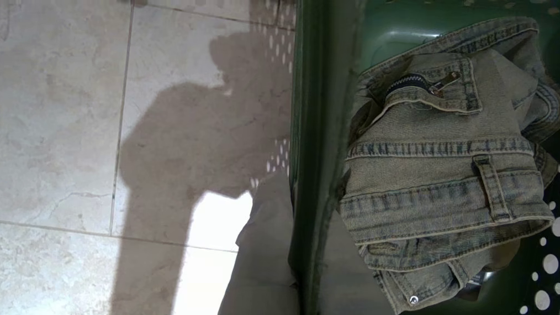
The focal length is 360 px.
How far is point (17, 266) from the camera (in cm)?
56.3
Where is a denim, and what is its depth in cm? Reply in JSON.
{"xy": [453, 169], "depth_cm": 28.4}
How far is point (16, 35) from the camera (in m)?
0.523
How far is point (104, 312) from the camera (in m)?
0.577
